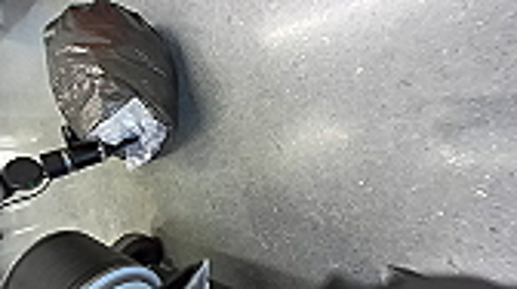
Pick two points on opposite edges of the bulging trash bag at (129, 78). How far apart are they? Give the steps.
Physical size ≈ 22.0 cm
Edge pixels: (56, 100), (171, 67)
Size in the image = sqrt((171 - 56)^2 + (100 - 67)^2) = 120 px
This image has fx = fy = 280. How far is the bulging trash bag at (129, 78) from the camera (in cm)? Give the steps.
Depth = focal length * physical size / size in the image = 280 * 22.0 / 120 = 51.3 cm
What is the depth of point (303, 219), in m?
0.479
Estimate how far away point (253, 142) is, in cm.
52.6
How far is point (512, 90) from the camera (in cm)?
30.8
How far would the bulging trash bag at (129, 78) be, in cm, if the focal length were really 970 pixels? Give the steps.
Depth = focal length * physical size / size in the image = 970 * 22.0 / 120 = 177.8 cm
